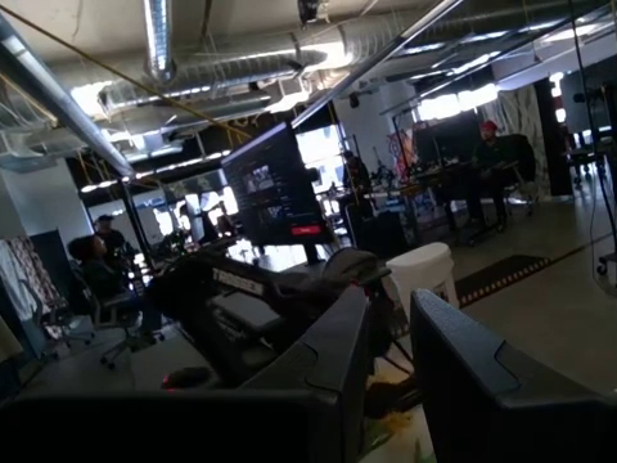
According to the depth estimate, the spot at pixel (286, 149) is 1.19m from the camera.
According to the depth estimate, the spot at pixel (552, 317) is 2.56m from the camera.
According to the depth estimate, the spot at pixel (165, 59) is 3.56m from the camera.
